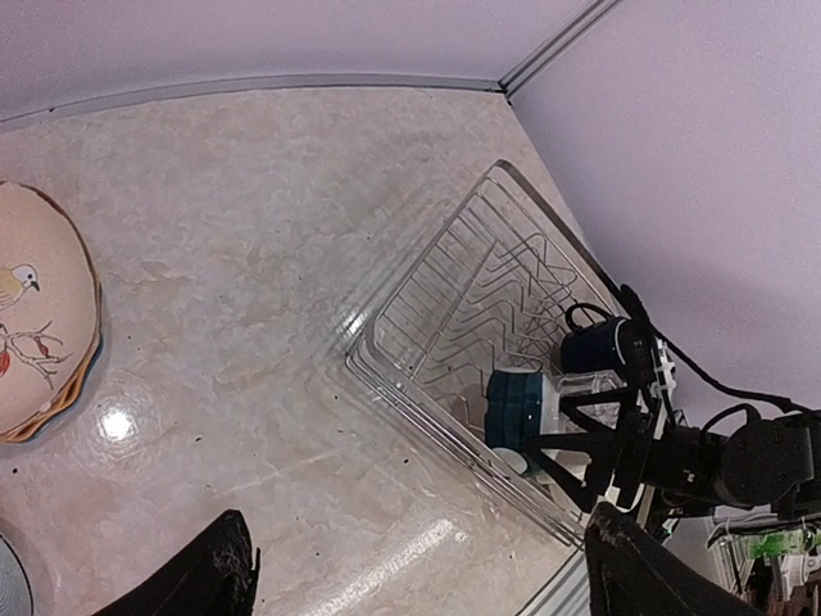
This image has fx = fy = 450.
**Question:** Give the horizontal direction the bird has to move in to be centred in the image.
**Answer:** right

**Question:** Is the top plate at x=49, y=294 inside the sphere of radius 190 millimetres centered on the gripper fingertips? Reply YES or NO.
**Answer:** NO

